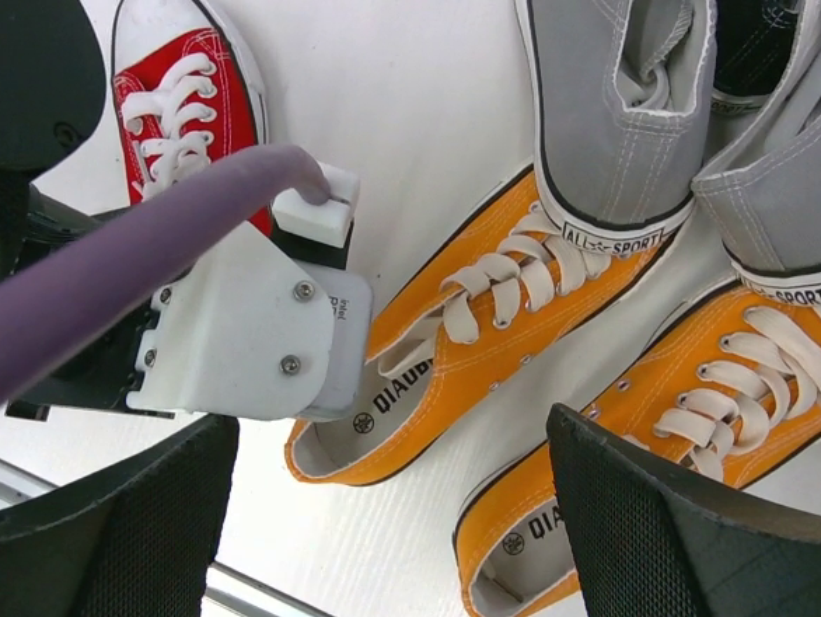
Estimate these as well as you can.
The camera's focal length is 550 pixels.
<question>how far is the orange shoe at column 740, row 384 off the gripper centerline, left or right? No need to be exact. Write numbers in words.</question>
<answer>right one hundred fifty millimetres</answer>
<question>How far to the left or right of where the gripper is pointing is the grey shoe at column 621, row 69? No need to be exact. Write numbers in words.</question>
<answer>right ninety-eight millimetres</answer>
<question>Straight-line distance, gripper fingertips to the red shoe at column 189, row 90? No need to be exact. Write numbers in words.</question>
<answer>two hundred sixty-two millimetres</answer>
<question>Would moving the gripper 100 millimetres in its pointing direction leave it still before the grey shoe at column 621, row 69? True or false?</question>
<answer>true</answer>
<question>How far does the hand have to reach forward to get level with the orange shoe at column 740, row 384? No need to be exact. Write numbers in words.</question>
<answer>fifty-four millimetres</answer>
